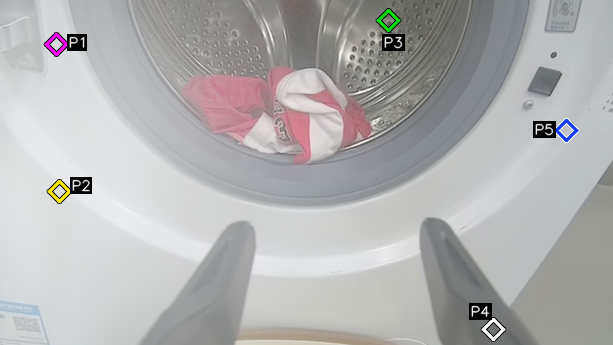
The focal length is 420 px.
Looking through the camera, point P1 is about 13 in away.
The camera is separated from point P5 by 14 in.
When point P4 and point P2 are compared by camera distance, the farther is point P2.
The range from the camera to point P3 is 25 in.
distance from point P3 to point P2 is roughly 20 in
